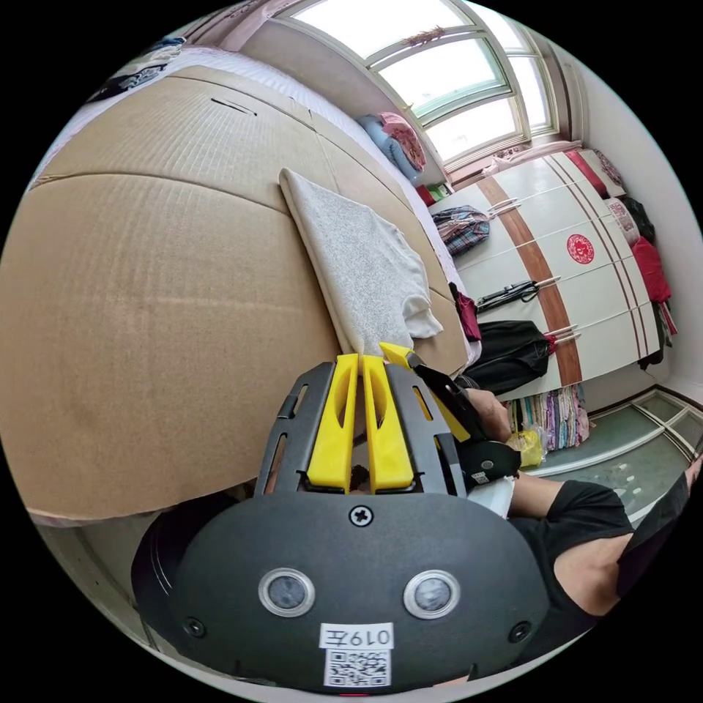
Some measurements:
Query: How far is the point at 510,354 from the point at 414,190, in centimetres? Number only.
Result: 248.4
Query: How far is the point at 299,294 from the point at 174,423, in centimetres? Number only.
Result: 22.5
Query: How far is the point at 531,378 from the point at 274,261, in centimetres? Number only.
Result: 315.2
